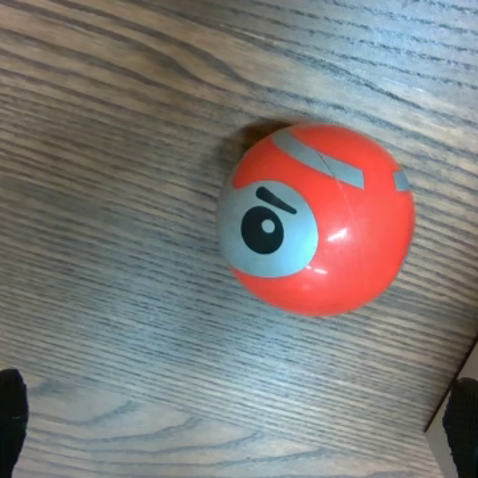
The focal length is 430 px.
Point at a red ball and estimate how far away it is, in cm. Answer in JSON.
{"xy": [315, 207], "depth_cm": 10.7}
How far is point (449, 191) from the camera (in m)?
0.16
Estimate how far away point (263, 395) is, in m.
0.20
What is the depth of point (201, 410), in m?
0.20
